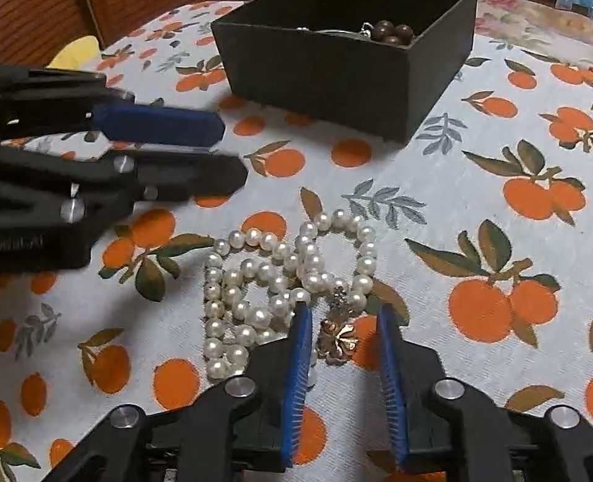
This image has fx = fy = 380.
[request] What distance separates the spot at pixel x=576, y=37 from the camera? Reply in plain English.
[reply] The depth is 796 millimetres.
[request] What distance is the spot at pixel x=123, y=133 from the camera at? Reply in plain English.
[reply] Approximately 137 millimetres.
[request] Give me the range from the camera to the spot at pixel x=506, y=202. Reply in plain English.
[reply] Looks like 154 millimetres.
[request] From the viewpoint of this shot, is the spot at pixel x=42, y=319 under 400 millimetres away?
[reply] Yes.
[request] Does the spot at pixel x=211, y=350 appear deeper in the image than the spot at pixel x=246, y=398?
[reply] Yes.
